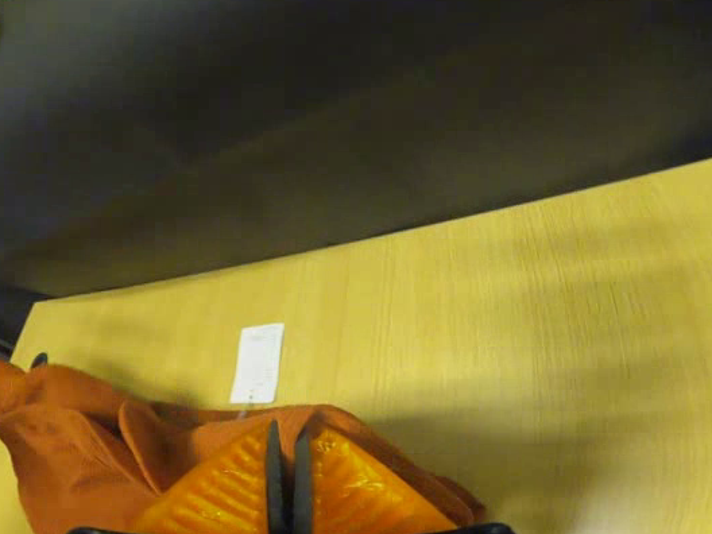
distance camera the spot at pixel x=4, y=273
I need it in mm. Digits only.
514
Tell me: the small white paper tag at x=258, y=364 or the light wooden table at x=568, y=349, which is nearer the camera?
light wooden table
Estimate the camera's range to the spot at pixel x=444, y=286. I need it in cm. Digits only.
36.2
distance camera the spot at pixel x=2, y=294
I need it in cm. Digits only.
63.7
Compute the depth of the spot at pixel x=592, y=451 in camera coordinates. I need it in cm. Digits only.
23.0
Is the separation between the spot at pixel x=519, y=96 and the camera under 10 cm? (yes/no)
no
